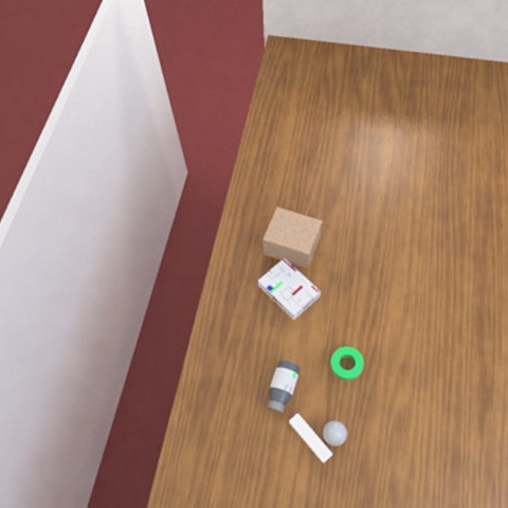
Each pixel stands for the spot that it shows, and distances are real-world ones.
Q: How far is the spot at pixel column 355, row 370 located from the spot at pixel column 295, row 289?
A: 199 millimetres
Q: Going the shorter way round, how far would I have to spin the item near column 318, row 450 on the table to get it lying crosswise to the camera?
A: 51 deg
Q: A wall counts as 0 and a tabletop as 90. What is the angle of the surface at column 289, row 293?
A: 90 deg
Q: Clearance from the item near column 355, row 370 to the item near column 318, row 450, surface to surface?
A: 105 millimetres
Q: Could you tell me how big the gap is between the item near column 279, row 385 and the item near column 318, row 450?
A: 18 millimetres
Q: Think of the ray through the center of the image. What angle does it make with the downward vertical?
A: 28 deg
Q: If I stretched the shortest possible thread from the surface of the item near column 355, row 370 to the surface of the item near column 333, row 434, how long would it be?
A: 83 millimetres
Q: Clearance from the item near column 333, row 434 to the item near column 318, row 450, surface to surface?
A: 6 millimetres
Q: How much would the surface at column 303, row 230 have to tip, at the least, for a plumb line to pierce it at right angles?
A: 0 deg
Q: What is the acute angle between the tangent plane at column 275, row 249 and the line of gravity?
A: 1 deg
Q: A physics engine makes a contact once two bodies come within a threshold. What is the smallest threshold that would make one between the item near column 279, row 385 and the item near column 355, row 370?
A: 61 millimetres
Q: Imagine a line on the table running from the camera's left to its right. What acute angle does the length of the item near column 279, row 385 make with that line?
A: 71 deg
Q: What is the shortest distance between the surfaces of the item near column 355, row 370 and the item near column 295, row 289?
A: 107 millimetres
